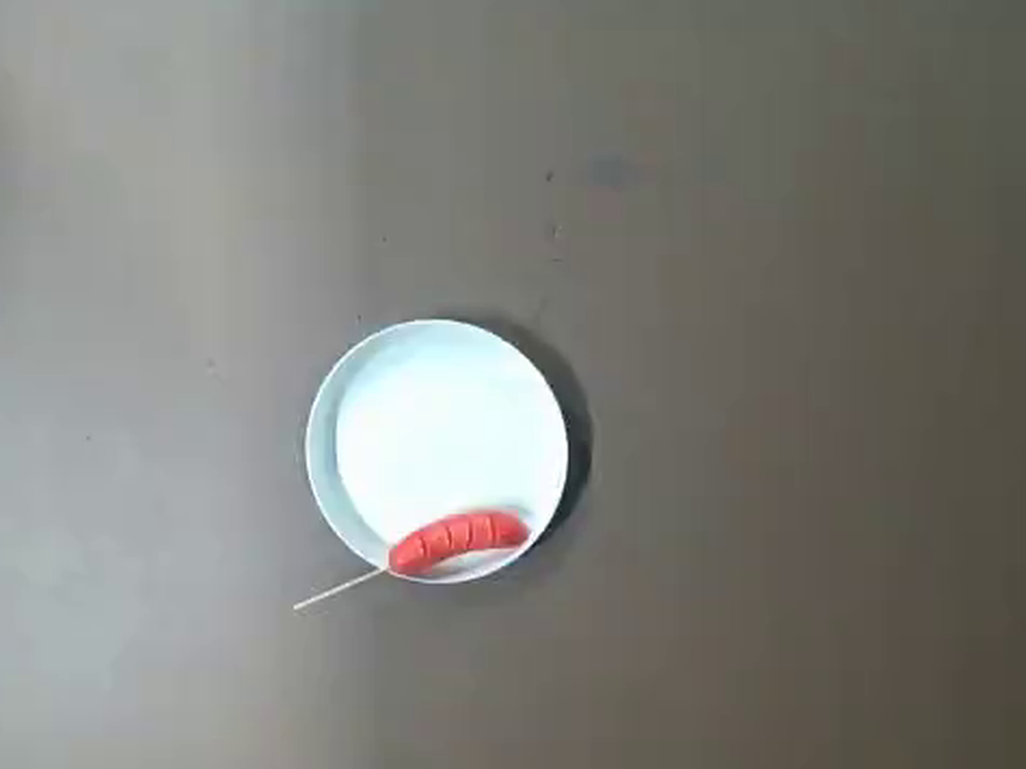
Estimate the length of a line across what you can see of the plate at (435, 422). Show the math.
Real span ≈ 18.6 cm
Edge pixels: (436, 320), (436, 582)
Apparent span = 582 - 320 = 262 px
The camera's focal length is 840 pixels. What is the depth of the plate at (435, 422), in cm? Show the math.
Distance from the camera = focal length * real span / apparent span = 840 * 18.6 / 262 = 59.6 cm
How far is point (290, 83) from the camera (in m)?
0.571
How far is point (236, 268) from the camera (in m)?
0.592
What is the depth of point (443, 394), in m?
0.594
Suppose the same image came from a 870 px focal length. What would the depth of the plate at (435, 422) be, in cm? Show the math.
Distance from the camera = focal length * real span / apparent span = 870 * 18.6 / 262 = 61.8 cm
